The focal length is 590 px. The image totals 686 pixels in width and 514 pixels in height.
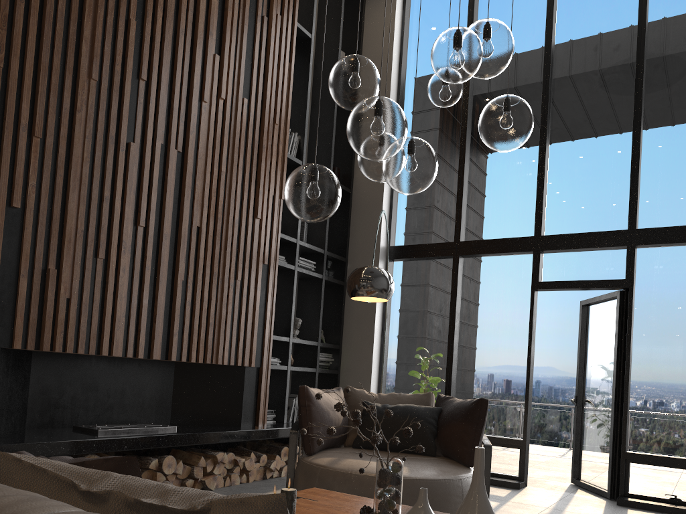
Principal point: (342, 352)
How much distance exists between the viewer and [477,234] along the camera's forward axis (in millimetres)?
6341

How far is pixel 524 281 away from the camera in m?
6.03

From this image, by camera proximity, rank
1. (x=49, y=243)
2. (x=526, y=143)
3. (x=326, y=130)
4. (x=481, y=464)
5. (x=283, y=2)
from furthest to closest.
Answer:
(x=326, y=130) > (x=526, y=143) > (x=283, y=2) > (x=49, y=243) > (x=481, y=464)

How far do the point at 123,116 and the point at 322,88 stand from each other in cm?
321

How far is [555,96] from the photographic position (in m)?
6.00

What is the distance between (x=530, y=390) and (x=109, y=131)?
173 inches

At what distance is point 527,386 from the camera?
583 centimetres

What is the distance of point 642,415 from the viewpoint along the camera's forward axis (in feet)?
17.6

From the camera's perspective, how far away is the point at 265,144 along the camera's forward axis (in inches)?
209

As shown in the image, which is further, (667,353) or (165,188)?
(667,353)

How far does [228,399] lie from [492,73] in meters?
3.65

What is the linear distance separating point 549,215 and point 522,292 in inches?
32.0

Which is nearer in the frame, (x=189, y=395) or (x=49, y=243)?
(x=49, y=243)

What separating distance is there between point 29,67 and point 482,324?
4.55 meters

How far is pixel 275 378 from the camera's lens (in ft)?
20.0

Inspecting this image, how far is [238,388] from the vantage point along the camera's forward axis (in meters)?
5.26

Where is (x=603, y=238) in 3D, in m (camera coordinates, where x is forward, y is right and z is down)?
(5.55, 2.47, -1.08)

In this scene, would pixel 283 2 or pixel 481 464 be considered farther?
pixel 283 2

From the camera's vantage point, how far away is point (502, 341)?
6.11 metres

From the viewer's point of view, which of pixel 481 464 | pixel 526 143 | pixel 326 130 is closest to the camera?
pixel 481 464

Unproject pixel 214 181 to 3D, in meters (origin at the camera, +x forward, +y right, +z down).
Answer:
(4.81, -1.06, -1.41)

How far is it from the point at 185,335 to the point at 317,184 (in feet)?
8.61

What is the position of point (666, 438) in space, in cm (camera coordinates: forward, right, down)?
(525, 290, 77)
